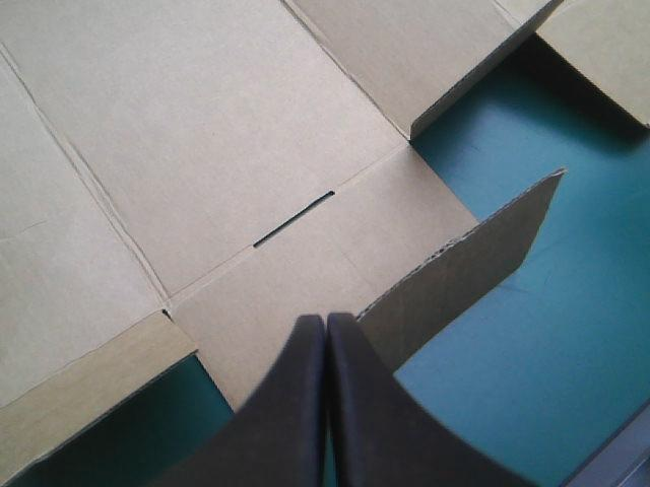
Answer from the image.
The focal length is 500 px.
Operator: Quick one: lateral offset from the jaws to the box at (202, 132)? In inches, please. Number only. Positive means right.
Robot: -3.0
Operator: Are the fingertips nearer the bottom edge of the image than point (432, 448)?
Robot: no
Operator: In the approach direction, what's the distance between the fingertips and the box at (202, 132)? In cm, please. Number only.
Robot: 22.0
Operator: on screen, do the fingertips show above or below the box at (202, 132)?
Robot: below
